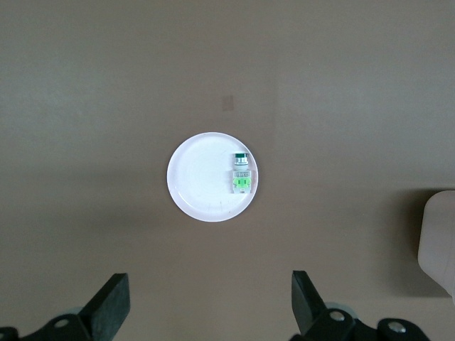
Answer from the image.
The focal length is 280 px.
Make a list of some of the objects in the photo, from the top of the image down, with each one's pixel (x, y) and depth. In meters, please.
- white round plate: [199, 172]; 0.573 m
- small glass vial: [242, 182]; 0.551 m
- white plastic object: [436, 249]; 0.545 m

